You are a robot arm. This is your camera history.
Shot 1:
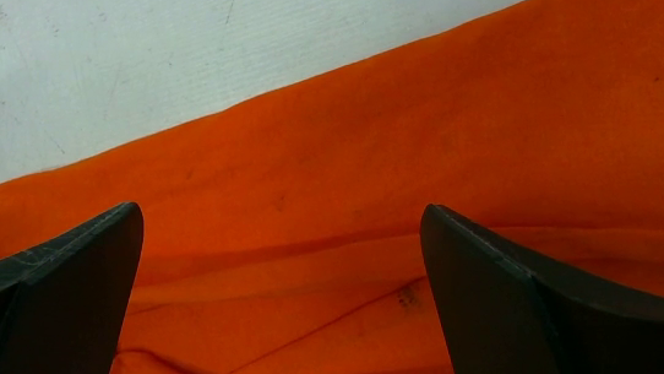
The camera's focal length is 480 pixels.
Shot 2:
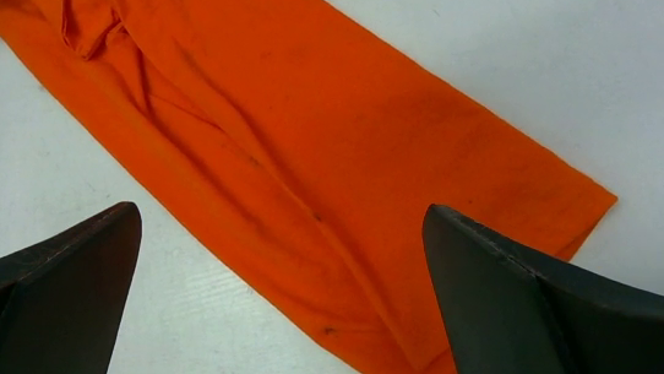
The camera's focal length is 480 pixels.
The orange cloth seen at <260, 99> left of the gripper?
Yes
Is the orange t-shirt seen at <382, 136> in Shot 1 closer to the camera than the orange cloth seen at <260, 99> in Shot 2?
Yes
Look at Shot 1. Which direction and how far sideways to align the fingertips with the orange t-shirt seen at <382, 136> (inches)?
Right: 2.1 inches
